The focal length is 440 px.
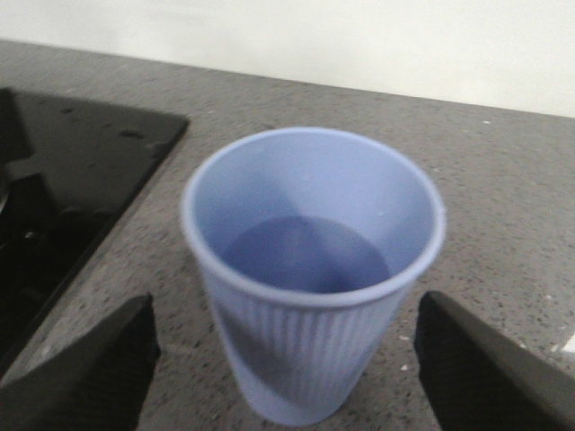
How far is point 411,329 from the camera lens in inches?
9.21

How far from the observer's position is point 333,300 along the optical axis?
0.372ft

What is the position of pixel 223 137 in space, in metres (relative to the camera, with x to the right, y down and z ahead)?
(-0.055, -0.056, 0.358)

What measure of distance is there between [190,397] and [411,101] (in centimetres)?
32.9

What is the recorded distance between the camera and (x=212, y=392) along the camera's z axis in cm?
20.2

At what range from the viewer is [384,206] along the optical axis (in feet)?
0.551

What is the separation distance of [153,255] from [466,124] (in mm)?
291

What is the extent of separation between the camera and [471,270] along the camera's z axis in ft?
0.875

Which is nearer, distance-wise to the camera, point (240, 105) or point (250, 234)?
point (250, 234)

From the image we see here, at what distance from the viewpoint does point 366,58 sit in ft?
1.361

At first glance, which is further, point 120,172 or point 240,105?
point 240,105

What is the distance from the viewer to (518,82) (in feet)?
1.326

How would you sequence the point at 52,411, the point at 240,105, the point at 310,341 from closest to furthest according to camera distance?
the point at 52,411
the point at 310,341
the point at 240,105

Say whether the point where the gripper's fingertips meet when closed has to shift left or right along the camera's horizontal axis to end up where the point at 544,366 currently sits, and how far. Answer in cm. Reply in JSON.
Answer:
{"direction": "right", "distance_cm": 4.4}

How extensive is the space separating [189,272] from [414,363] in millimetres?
131

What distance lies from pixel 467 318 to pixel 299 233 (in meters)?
0.102

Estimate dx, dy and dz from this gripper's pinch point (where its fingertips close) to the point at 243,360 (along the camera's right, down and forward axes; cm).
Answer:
(-1.7, 2.2, 3.6)

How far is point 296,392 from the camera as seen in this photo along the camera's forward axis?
6.27 inches

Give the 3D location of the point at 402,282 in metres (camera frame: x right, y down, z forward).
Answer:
(0.030, 0.021, 0.119)

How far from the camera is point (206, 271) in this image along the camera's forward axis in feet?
0.411

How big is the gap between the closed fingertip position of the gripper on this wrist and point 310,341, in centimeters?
1.4

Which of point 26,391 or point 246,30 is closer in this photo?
point 26,391

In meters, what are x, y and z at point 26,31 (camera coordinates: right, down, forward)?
(-0.278, -0.184, 0.466)

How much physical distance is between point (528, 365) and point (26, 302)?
233 mm

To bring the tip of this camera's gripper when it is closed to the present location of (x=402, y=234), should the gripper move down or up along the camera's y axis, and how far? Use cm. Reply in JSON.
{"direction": "up", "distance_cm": 2.2}

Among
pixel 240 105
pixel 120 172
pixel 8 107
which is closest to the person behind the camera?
pixel 8 107

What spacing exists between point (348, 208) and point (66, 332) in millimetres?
154
